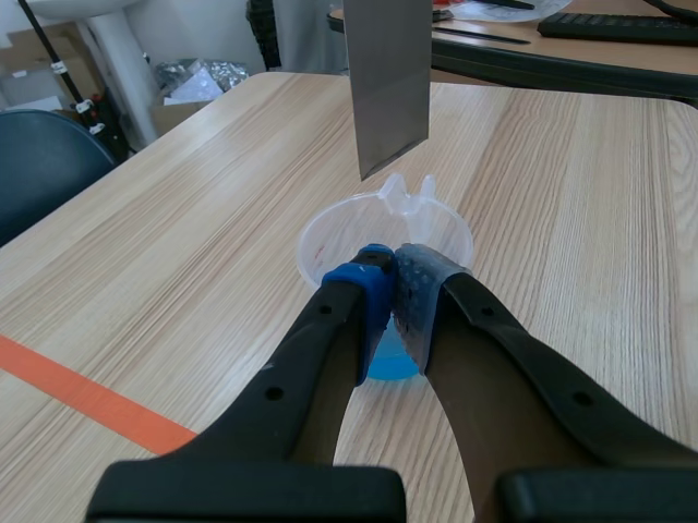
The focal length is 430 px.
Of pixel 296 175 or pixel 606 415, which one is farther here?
pixel 296 175

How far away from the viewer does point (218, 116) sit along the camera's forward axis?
0.581 m

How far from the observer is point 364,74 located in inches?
7.59

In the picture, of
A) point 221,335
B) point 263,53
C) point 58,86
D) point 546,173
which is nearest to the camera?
point 221,335

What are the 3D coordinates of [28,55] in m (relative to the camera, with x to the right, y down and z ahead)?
(-1.419, -0.941, 1.861)

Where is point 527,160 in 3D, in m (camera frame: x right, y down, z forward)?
(0.174, -0.109, 0.427)

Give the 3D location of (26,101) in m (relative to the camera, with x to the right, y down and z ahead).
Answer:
(-1.469, -0.756, 1.911)

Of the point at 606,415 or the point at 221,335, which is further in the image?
the point at 221,335

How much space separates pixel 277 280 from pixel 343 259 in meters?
0.101

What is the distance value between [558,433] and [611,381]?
22.9cm

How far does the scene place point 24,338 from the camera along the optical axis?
32.1 cm

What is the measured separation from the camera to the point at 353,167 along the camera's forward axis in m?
0.452

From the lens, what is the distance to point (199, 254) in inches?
14.67

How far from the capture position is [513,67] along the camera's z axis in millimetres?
589

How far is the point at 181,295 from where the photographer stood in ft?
1.107

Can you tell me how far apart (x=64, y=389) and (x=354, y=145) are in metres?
0.356

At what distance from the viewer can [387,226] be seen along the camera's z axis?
0.263m

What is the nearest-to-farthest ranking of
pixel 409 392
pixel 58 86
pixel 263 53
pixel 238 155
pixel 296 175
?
pixel 409 392, pixel 296 175, pixel 238 155, pixel 58 86, pixel 263 53

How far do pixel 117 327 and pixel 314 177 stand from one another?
9.13 inches

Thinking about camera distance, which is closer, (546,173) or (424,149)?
(546,173)

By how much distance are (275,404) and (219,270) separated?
307 mm

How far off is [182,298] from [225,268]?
0.041 m

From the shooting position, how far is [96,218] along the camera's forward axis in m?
0.430
